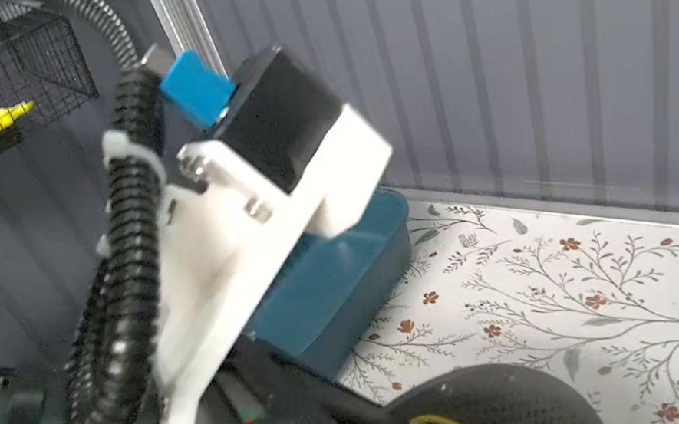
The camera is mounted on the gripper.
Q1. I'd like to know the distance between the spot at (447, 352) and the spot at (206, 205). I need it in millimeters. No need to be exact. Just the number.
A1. 372

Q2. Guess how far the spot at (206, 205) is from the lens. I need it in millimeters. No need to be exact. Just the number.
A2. 137

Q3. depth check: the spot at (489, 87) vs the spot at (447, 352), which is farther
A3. spot at (489, 87)

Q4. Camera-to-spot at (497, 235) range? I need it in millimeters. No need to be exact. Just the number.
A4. 565

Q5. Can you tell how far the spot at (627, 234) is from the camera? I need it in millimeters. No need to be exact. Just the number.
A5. 508

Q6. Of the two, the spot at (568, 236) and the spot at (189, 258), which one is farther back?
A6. spot at (568, 236)

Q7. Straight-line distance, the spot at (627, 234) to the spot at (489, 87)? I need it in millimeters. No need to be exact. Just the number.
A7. 198

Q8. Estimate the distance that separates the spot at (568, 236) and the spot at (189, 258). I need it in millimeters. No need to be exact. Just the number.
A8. 478

